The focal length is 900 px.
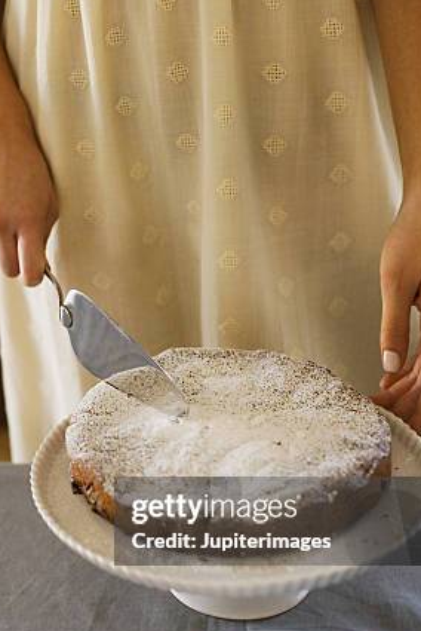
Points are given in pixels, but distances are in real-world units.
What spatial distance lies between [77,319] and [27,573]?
0.21 metres

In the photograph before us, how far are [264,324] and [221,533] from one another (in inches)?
16.6

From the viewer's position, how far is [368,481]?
0.64 metres

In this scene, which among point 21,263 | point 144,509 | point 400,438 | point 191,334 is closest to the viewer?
point 144,509

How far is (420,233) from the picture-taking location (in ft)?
2.66

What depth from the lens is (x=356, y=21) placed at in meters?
0.94

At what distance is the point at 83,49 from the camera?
3.19 ft

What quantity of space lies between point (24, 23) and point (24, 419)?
498 mm

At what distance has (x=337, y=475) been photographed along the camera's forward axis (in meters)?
0.62

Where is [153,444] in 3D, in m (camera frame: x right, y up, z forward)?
(-0.04, -0.09, 0.66)

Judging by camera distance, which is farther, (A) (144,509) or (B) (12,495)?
(B) (12,495)

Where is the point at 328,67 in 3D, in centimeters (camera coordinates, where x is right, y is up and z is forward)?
(12, 25, 94)

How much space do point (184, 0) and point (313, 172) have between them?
8.6 inches

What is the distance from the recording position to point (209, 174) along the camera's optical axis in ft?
3.12

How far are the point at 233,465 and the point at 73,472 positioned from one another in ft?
0.41

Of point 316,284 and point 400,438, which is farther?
point 316,284

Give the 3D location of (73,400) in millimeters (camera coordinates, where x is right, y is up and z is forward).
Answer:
(-164, -101, 1074)

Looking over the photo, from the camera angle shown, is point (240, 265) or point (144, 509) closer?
point (144, 509)

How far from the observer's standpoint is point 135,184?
3.29 feet

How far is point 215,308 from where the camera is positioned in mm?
984

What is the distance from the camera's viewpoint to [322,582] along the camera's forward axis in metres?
0.55

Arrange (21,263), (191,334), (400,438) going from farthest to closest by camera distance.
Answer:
(191,334), (21,263), (400,438)

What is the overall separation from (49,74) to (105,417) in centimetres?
44
